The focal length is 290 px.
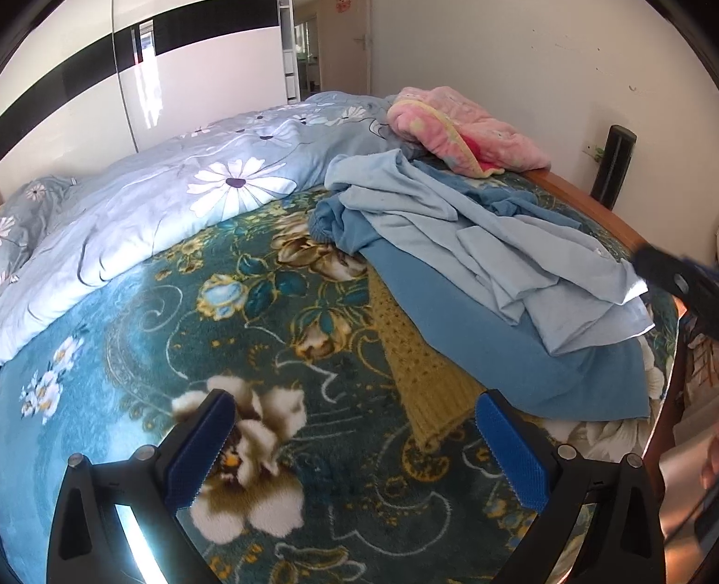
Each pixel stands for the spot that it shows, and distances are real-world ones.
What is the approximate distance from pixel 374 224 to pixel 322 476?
0.795 ft

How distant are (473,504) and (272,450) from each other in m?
0.173

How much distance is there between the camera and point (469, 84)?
156.4 centimetres

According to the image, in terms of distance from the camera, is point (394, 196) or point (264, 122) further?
point (264, 122)

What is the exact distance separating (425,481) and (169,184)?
662 mm

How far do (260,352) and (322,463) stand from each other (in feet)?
0.424

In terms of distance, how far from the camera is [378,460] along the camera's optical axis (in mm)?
199

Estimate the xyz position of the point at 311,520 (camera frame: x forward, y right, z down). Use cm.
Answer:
(16.3, -3.6, 17.3)

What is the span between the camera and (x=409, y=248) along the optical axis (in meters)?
0.268

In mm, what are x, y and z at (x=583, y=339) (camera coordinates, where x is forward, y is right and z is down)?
(186, 192, 37)

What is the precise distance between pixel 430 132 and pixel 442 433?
1.805ft

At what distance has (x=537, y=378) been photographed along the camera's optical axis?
185 mm

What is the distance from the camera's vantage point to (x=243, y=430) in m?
0.216

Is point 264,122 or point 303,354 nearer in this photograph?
point 303,354

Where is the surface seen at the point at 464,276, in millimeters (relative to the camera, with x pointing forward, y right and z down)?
(247, 95, -15)

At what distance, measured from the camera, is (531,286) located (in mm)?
212

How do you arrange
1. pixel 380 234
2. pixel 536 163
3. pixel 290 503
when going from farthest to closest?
pixel 536 163, pixel 380 234, pixel 290 503

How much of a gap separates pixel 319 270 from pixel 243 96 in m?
1.632

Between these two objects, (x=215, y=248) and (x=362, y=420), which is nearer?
(x=362, y=420)

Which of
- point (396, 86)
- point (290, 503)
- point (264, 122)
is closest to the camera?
point (290, 503)

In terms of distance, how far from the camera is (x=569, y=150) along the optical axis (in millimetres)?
1203

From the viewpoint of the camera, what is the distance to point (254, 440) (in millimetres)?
211

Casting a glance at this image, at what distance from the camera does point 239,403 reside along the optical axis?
235mm
